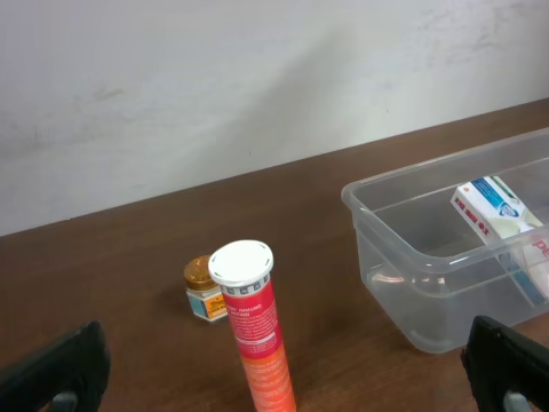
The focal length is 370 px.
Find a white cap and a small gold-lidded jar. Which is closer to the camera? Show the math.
White cap: pixel (241, 261), depth ~ 18.4 cm
Small gold-lidded jar: pixel (204, 291), depth ~ 33.2 cm
Compare the depths: 18.4 < 33.2
Answer: white cap
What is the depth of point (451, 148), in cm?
61.8
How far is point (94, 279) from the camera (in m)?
0.436
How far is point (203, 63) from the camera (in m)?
0.552
